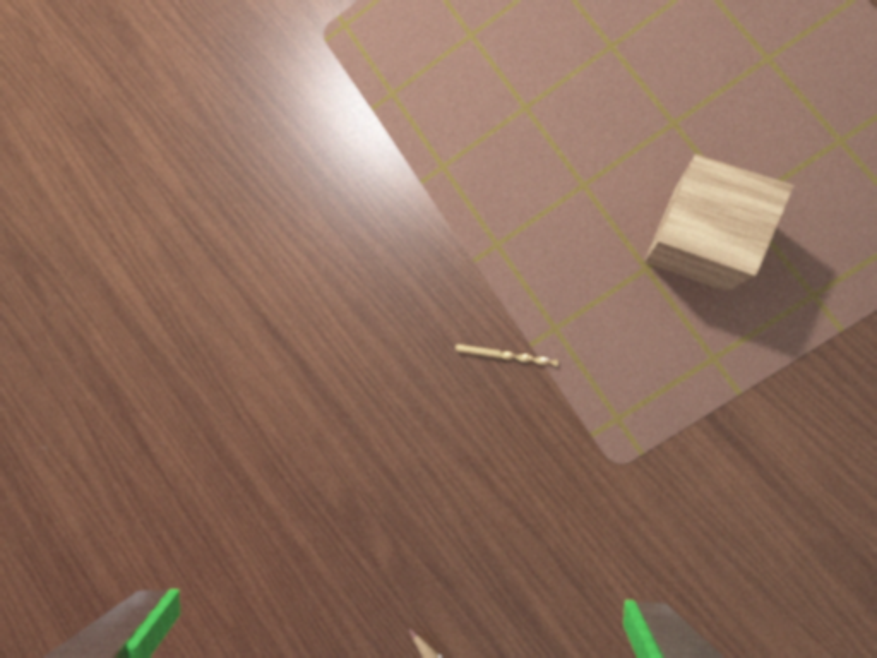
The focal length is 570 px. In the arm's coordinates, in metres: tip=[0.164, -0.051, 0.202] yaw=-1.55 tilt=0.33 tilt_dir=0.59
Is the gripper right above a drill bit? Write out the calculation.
Drill bit: pixel (504, 355)
Where the gripper would land: (494, 475)
Error right in the picture ≈ 0.005 m
Error up in the picture ≈ 0.063 m
Picture right, in the arm's axes = (cos(yaw), sin(yaw)) = (cos(-1.55), sin(-1.55)) = (0.021, -1.000)
Picture up, in the arm's axes = (-sin(yaw), cos(yaw)) = (1.000, 0.021)
Move = error right × picture right + error up × picture up = 0.005 × (0.021, -1.000) + 0.063 × (1.000, 0.021) = (0.063, -0.004) m
Target = tip + move = (0.164, -0.051) + (0.063, -0.004) = (0.227, -0.055) m
Length of the move = √(0.063² + (-0.004)²) = 0.063 m
Lined up (within 0.02 m)? 0.063 ≥ 0.02, so no
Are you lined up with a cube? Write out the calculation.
Cube: pixel (718, 223)
Where the gripper would land: (494, 475)
Error right in the picture ≈ 0.101 m
Error up in the picture ≈ 0.118 m
Picture right, in the arm's axes = (cos(yaw), sin(yaw)) = (cos(-1.55), sin(-1.55)) = (0.021, -1.000)
Picture up, in the arm's axes = (-sin(yaw), cos(yaw)) = (1.000, 0.021)
Move = error right × picture right + error up × picture up = 0.101 × (0.021, -1.000) + 0.118 × (1.000, 0.021) = (0.120, -0.099) m
Target = tip + move = (0.164, -0.051) + (0.120, -0.099) = (0.284, -0.150) m
Length of the move = √(0.120² + (-0.099)²) = 0.156 m
Lined up (within 0.02 m)? 0.156 ≥ 0.02, so no
